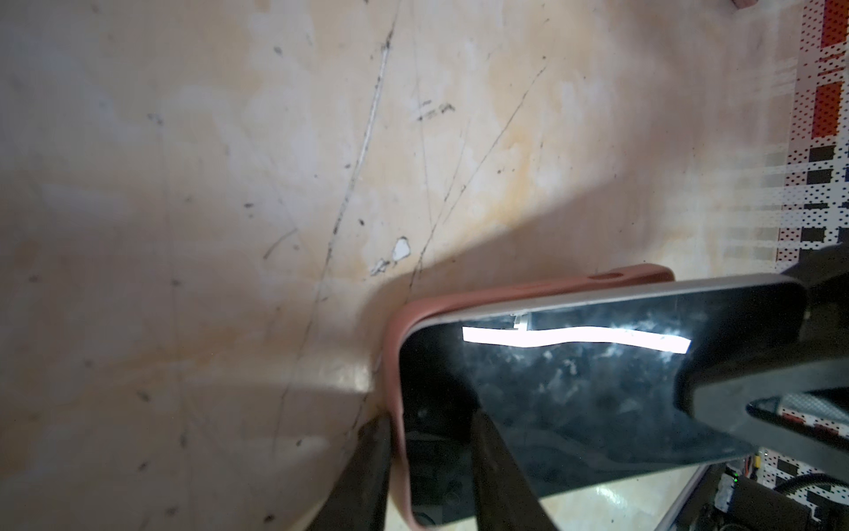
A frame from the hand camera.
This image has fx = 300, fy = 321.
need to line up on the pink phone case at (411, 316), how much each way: Left 0.5 cm, up 3.3 cm.
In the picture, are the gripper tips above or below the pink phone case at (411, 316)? Below.
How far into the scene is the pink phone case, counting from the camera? Approx. 9.1 cm.
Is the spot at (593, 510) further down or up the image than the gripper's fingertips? Down.
